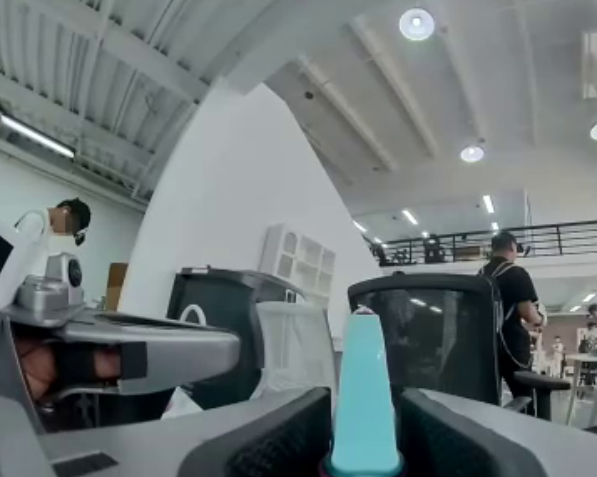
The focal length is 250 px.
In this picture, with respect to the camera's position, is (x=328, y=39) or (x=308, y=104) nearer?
(x=328, y=39)

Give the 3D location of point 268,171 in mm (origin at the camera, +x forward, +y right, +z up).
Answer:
(2997, -360, 775)

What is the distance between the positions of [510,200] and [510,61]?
3125 millimetres

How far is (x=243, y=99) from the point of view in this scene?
6.007 feet

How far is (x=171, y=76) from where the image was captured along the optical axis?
1895 millimetres

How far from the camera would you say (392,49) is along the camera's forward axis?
4.088 meters

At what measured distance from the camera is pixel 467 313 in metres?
0.471

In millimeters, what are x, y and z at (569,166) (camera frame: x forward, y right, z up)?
(3322, 5428, 1750)

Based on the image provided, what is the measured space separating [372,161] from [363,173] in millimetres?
572

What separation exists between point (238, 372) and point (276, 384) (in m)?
0.201

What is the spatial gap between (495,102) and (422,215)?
338.5 centimetres

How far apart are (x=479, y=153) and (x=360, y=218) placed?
397.0 centimetres

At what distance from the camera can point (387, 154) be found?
21.054ft

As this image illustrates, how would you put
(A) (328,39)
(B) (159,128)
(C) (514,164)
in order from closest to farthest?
(A) (328,39)
(B) (159,128)
(C) (514,164)

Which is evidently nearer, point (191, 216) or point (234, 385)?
point (234, 385)

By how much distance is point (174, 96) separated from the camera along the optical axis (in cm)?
226.6

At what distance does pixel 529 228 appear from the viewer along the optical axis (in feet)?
11.973

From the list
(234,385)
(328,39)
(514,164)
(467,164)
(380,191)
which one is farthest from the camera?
(380,191)

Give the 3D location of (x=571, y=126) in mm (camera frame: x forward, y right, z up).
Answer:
(3068, 5214, 2542)

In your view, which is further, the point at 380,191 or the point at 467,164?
the point at 380,191

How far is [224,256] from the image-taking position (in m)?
2.444

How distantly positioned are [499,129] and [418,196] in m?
2.540

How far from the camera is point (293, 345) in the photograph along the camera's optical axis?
3.038 ft
